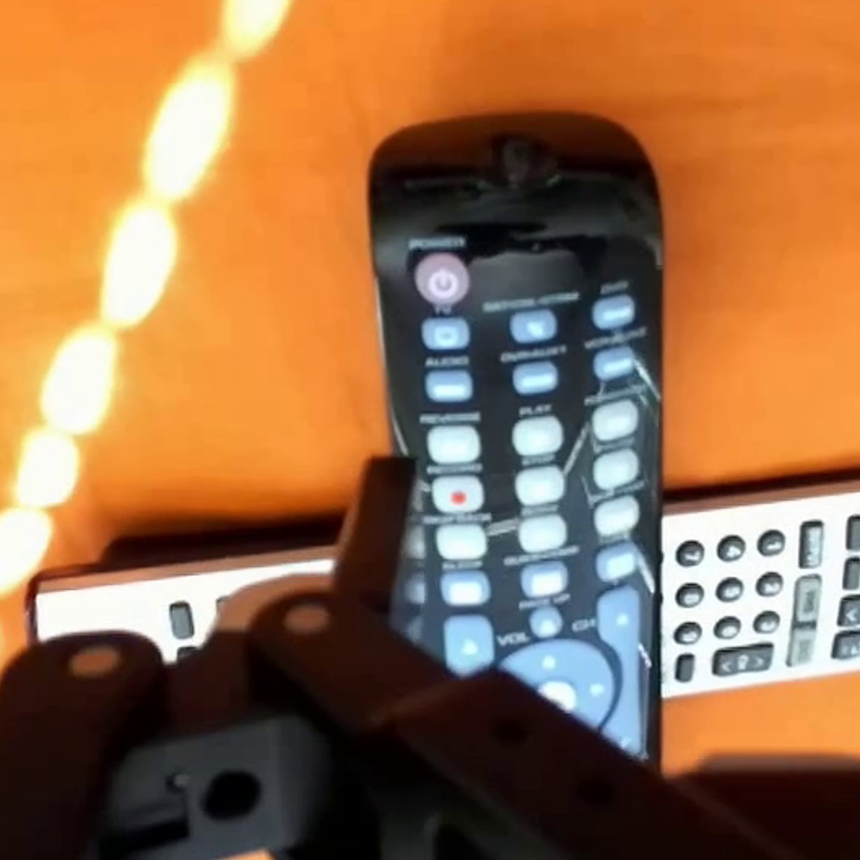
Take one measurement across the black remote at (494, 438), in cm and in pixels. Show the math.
True span ≈ 4.6 cm
Edge pixels: (395, 438), (660, 438)
Span in pixels = 660 − 395 = 265 px
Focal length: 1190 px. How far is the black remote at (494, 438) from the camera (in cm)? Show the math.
Distance = focal length × true span / span in pixels = 1190 × 4.6 / 265 = 20.7 cm
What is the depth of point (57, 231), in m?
0.217
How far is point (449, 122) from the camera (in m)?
0.200
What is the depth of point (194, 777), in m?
0.111
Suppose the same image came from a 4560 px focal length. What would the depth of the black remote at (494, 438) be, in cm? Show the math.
Distance = focal length × true span / span in pixels = 4560 × 4.6 / 265 = 79.2 cm
